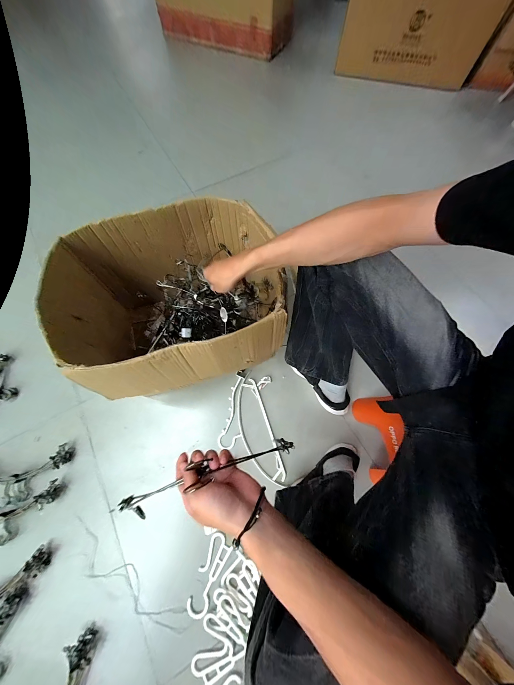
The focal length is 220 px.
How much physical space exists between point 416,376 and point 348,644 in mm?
371

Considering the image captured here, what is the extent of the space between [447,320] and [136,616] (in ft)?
3.396

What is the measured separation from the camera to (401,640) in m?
0.219

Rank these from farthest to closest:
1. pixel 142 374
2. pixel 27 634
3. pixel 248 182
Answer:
pixel 248 182, pixel 27 634, pixel 142 374

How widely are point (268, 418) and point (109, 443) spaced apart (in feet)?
1.786

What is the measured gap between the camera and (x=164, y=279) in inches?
32.55

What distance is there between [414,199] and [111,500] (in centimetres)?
101.9

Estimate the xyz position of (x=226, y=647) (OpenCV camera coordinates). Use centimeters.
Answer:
(-7.8, 77.3, 56.2)

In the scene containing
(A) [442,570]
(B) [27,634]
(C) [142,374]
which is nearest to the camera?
(A) [442,570]

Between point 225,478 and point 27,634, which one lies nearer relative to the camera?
point 225,478

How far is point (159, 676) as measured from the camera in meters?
0.537

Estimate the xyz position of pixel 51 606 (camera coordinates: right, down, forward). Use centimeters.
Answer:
(-54.5, 70.2, 58.8)

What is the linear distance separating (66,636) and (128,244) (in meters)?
1.061

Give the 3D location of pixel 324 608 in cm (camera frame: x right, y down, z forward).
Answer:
(6.9, 27.0, 22.5)

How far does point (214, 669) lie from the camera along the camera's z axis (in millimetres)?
552

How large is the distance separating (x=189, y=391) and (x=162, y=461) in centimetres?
23.1

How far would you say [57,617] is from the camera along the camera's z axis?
58.4 cm

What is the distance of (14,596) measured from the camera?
58.8 centimetres

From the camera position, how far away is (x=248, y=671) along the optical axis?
269mm

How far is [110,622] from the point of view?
580 millimetres

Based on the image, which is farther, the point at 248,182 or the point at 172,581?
the point at 248,182

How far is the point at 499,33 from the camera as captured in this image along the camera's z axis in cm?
124.3

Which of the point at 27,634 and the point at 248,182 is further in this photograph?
the point at 248,182
